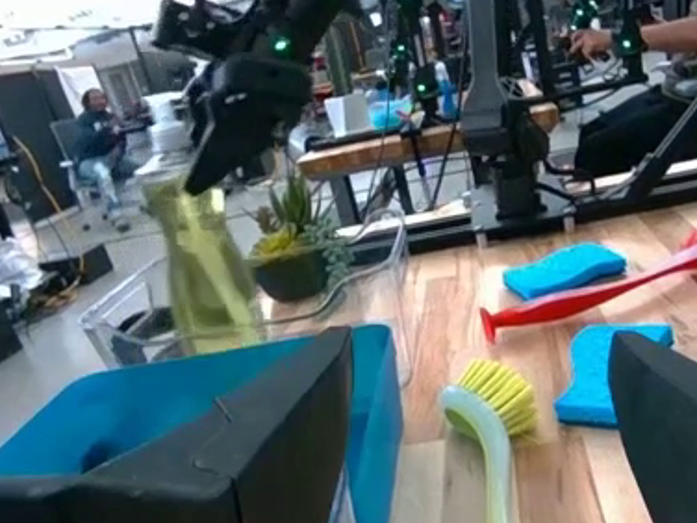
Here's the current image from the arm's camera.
Report the depth difference of the spot at (329, 227) with respect to the spot at (50, 403). -> about 27.5 centimetres
the depth at the spot at (75, 49)? -> about 438.4 centimetres
Of the spot at (447, 446) and the spot at (219, 342), which lies nearer to the camera? -> the spot at (447, 446)
Work out whether the spot at (482, 316) or the spot at (65, 240) is the more distant one. -> the spot at (65, 240)
distance the spot at (75, 49) and the spot at (447, 446) -> about 469.0 centimetres
